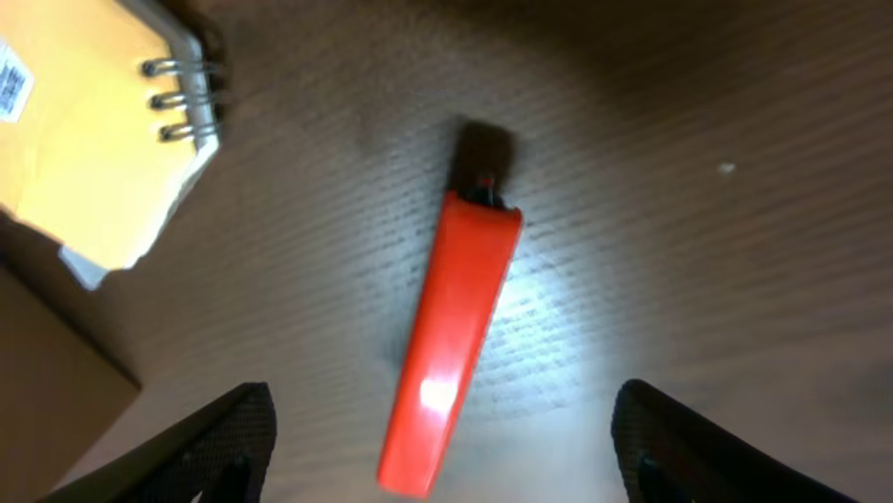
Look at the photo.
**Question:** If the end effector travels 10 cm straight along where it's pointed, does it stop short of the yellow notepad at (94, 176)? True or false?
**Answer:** False.

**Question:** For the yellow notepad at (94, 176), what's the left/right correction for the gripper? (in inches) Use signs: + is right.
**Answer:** -4.1

